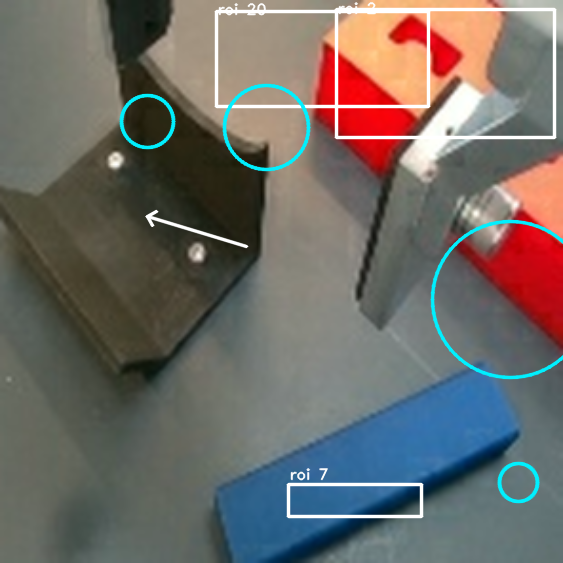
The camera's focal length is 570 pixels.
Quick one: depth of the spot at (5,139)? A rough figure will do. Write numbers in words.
Three hundred sixty-four millimetres.
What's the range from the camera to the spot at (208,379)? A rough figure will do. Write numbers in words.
Three hundred nine millimetres.
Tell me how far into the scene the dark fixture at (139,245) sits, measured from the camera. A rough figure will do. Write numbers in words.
Three hundred thirty-one millimetres.
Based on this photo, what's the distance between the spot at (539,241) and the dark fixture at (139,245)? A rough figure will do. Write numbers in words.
Two hundred twenty-one millimetres.
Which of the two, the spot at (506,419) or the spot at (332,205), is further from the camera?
The spot at (332,205).
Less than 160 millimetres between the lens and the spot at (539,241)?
No.
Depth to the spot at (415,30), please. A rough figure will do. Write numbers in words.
Three hundred seventy-seven millimetres.
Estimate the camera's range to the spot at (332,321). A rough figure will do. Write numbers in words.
Three hundred thirty-one millimetres.
